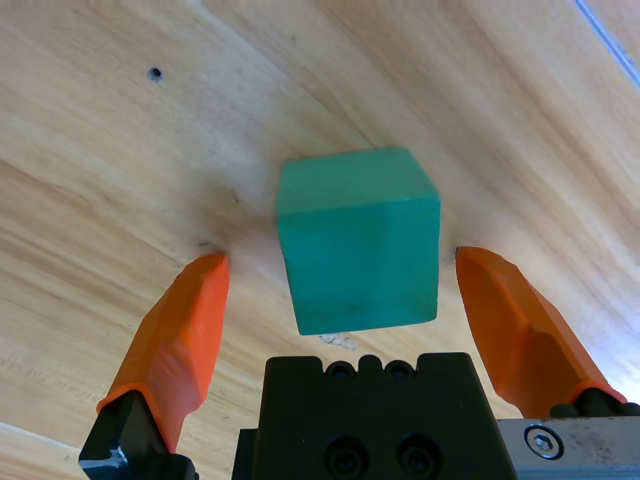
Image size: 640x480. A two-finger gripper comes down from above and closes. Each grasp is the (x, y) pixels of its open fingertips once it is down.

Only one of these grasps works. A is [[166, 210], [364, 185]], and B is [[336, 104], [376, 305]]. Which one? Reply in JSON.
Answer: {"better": "B", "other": "finger_hits_object"}

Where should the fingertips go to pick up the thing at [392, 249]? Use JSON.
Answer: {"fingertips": [[257, 233], [448, 209]]}

